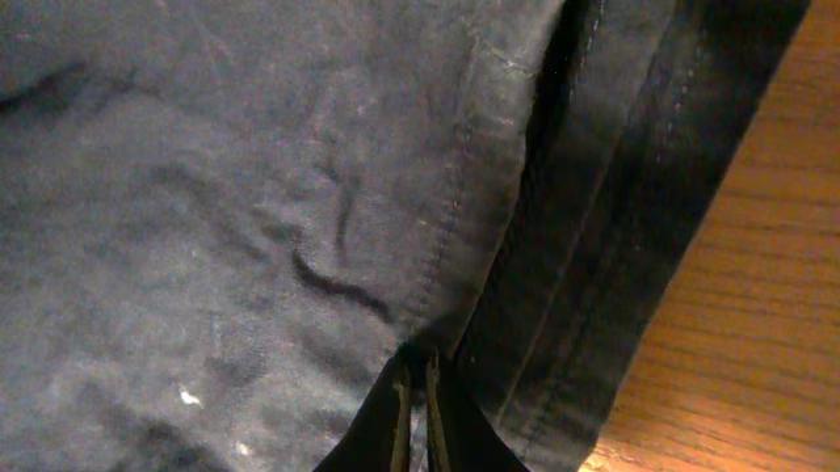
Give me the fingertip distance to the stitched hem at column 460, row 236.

1.4 inches

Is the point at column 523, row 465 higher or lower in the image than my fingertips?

lower

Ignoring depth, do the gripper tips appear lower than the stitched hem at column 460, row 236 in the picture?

yes

